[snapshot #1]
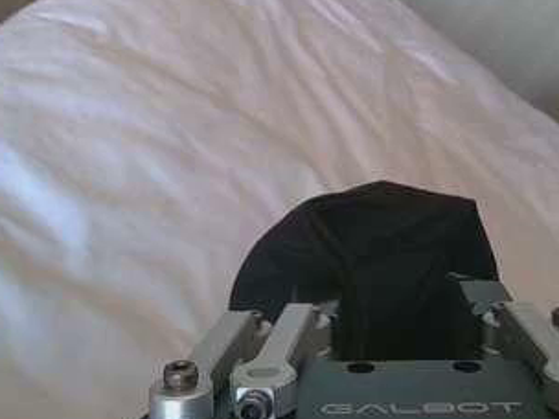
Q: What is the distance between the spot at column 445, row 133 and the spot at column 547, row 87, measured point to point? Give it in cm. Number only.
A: 285.6
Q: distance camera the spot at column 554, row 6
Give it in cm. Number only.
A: 343.0
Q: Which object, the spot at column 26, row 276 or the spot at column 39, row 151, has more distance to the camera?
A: spot at column 39, row 151
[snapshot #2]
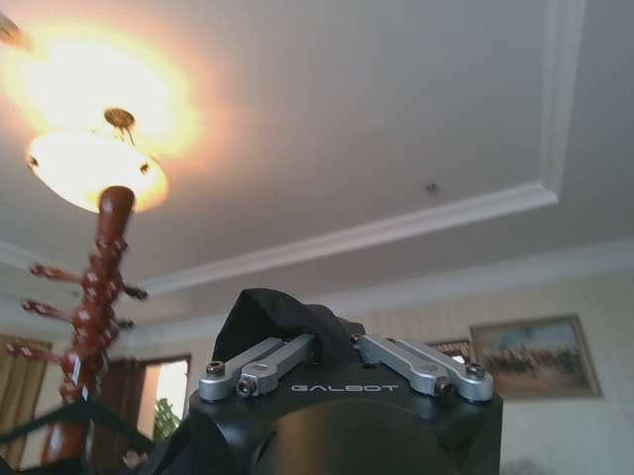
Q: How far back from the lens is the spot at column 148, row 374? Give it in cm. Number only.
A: 461.0
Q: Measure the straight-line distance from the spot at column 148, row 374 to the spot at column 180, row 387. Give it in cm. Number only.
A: 48.9
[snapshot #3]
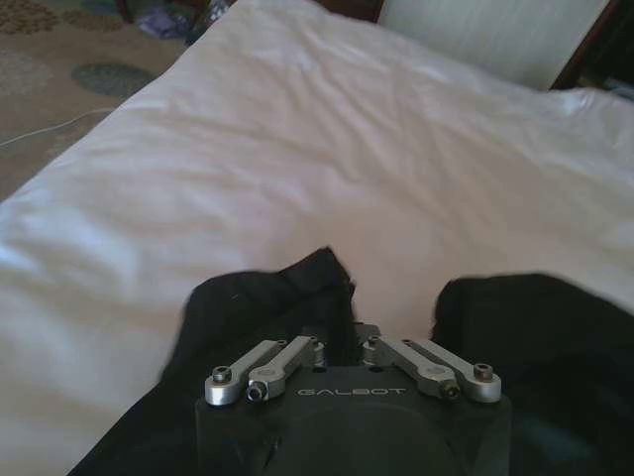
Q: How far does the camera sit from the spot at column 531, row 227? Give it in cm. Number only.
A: 59.8
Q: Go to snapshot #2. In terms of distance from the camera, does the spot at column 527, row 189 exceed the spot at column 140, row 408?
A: No.
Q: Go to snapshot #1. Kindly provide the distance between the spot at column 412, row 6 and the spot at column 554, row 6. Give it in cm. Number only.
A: 71.7
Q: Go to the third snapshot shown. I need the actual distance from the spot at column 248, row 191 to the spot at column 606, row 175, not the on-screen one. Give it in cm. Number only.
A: 87.4
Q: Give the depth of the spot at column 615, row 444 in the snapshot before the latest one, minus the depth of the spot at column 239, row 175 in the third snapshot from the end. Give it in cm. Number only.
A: 183.2
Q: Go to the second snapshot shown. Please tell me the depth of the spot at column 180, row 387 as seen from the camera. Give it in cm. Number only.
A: 444.0
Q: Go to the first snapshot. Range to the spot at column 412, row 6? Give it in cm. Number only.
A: 347.9
